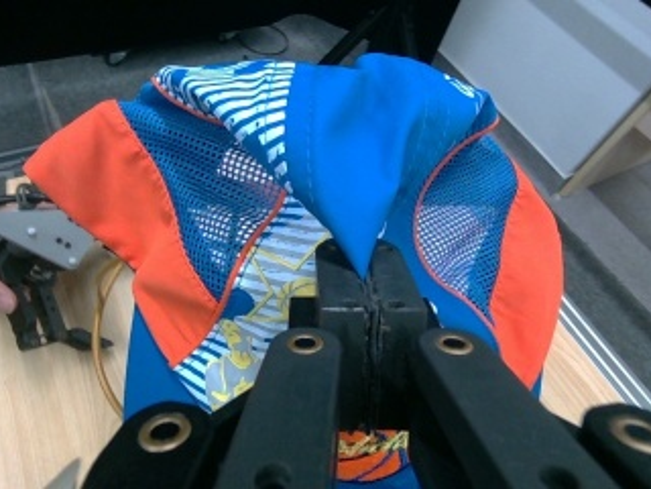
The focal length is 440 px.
I want to know how far the point at <76, 102> is from the camera. Tell me briefly. I'd estimate 1362 mm.
I want to know how far the blue cloth at <348, 153> is from the camera. Tell me briefly. I'd estimate 106 mm.
I want to know how far the point at <245, 243> is from the camera. Tell me briefly. I'd estimate 131 mm.
I want to know how far the point at <393, 312> is from the camera. Tell me briefly. I'd estimate 80 mm.
I want to know how far the point at <446, 115> is from the camera. Tell me briefly. I'd estimate 120 mm.
I want to know how far the point at <328, 45> is from the camera. Tell me briefly. I'd estimate 1760 mm.
